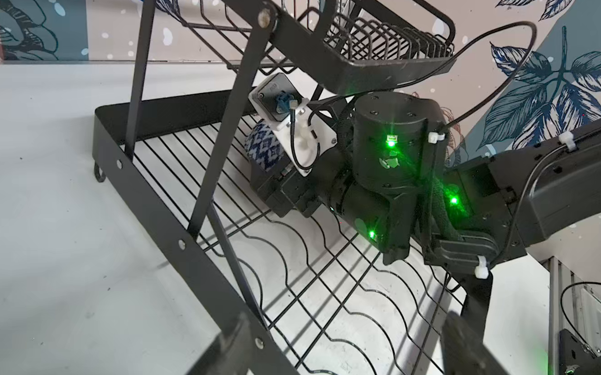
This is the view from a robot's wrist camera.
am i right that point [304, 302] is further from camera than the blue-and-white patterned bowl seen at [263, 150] no
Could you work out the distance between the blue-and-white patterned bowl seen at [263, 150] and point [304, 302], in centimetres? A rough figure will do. ~18 cm
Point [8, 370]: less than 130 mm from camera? no
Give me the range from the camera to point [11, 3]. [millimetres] ~396 mm
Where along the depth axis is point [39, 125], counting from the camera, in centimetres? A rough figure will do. ~36 cm
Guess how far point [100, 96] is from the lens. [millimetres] ~422 mm
